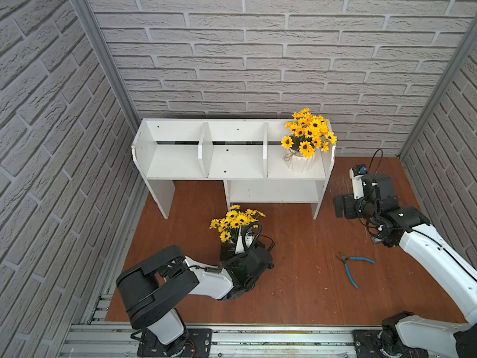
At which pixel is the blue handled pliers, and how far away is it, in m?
(345, 259), 0.917 m
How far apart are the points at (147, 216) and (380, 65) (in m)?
1.037
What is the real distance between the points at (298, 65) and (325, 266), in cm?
71.2
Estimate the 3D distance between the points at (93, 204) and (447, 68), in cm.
129.5
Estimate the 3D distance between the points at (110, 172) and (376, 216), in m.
0.896
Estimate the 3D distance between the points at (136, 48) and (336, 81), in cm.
72.0
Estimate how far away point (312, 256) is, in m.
0.926
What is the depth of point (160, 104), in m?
1.089
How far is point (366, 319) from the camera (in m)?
0.806
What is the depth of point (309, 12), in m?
0.817
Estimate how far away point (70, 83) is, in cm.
75.8
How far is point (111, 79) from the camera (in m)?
0.947
